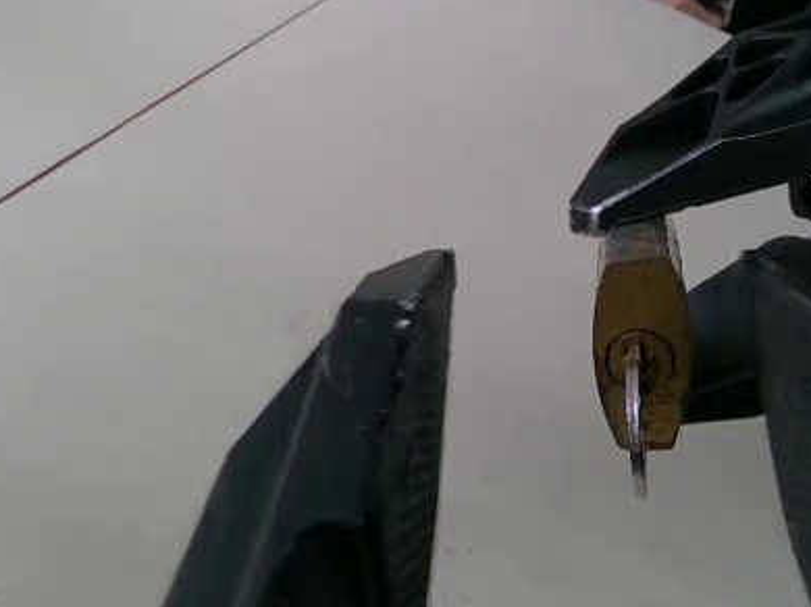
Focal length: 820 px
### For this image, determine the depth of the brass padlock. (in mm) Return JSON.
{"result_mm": 105}

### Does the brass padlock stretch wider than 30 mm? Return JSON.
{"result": false}

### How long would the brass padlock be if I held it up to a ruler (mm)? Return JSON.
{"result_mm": 31}

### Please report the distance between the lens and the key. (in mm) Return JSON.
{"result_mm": 107}

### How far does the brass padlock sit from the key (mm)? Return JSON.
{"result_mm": 12}

